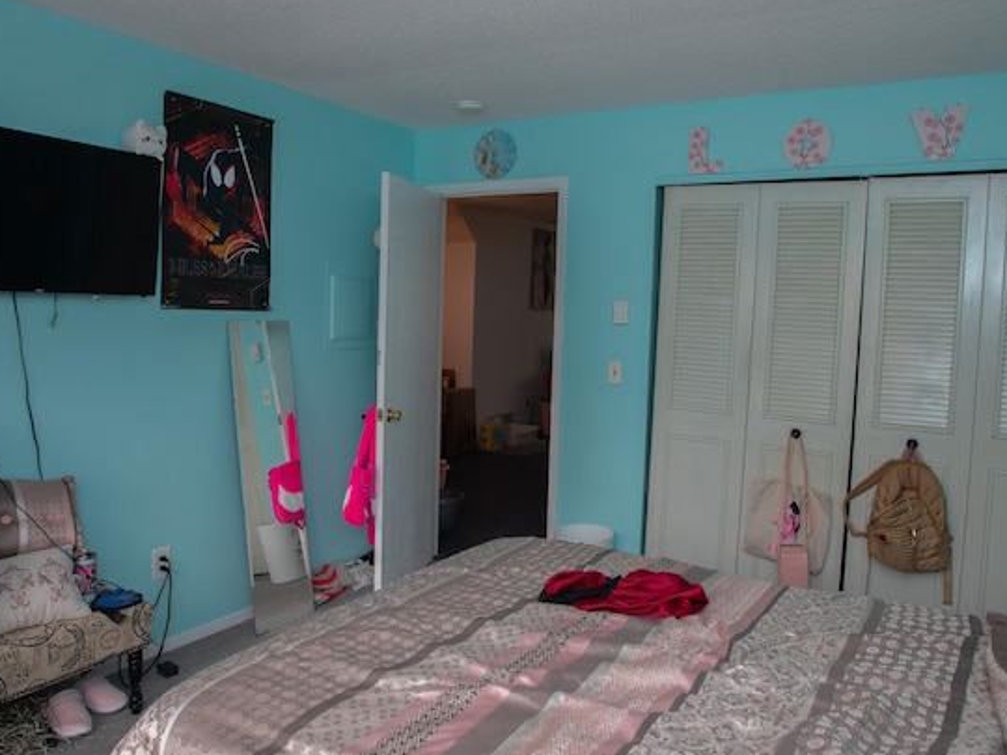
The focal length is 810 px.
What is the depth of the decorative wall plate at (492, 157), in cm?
409.4
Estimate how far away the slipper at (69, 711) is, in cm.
253.1
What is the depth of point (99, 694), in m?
2.69
